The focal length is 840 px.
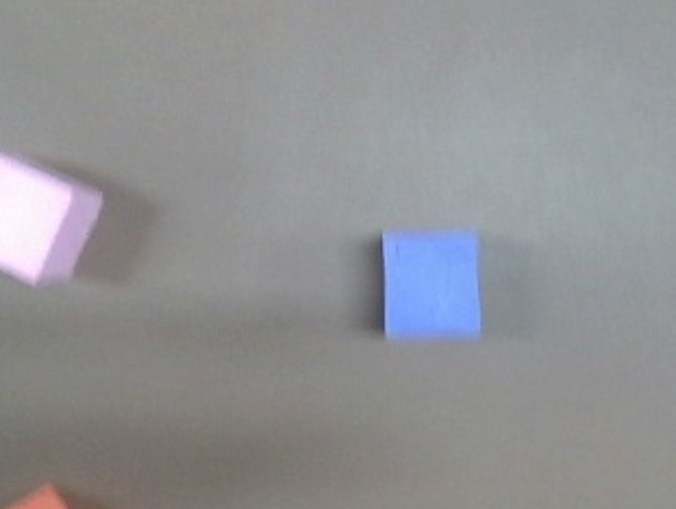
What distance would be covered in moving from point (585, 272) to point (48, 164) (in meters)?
0.37

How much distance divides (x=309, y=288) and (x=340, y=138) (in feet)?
0.33

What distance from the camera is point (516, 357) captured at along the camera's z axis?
0.57 metres

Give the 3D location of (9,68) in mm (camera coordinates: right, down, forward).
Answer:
(-212, -119, 580)

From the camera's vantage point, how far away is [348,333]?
57.5 cm

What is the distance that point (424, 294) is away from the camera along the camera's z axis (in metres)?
0.52

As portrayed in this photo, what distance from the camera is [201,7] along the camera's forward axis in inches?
22.48

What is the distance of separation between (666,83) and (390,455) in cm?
31.3

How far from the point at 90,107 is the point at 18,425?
8.75 inches

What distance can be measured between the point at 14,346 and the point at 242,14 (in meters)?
0.27

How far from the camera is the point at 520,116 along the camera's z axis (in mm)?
562

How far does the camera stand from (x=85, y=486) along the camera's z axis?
591 mm

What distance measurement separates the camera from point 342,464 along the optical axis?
0.58 meters

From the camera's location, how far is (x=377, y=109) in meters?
0.57

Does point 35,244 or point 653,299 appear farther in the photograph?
point 653,299

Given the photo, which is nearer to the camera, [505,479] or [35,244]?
[35,244]

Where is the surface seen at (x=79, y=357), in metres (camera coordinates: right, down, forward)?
(-0.176, 0.072, 0.587)

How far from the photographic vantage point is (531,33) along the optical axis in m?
0.56

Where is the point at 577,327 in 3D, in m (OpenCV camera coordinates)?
(0.165, 0.050, 0.566)

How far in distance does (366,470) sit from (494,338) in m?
0.13

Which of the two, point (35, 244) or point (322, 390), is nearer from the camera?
point (35, 244)
